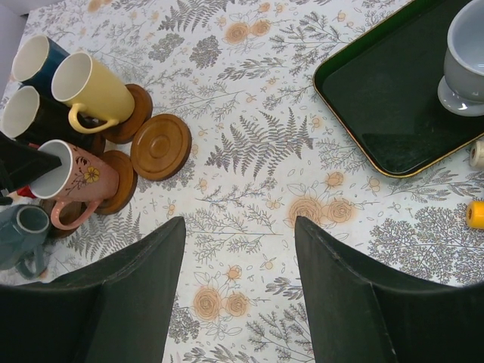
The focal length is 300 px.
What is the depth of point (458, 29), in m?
0.26
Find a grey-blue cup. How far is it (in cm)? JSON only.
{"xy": [24, 222], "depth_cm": 45.3}
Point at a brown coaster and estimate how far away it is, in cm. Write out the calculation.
Position in the image: (162, 143)
Edges: (137, 171), (185, 123)
Span in the image = sqrt((185 - 137)^2 + (171 - 123)^2) = 68 px
Real span ≈ 10.8 cm
Distance = focal length * real span / span in the image = 300 * 10.8 / 68 = 47.6 cm
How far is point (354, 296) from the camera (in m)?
0.07
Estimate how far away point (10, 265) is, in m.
0.46
